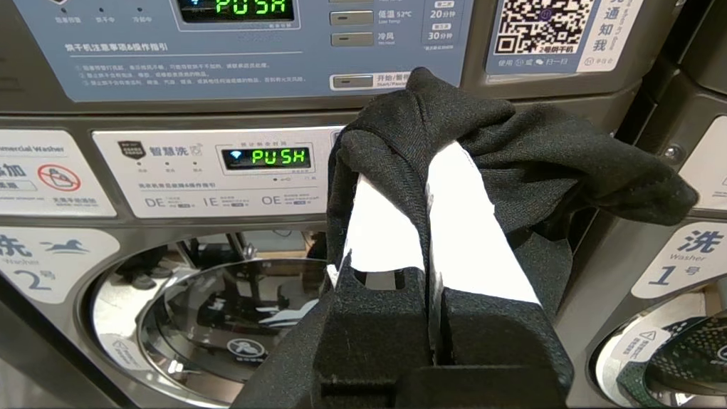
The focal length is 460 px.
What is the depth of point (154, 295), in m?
0.535
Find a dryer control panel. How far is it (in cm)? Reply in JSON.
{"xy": [231, 19], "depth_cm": 28.7}
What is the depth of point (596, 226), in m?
0.528
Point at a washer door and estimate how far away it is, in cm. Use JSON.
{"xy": [231, 318], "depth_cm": 59.5}
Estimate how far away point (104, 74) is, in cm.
30.7
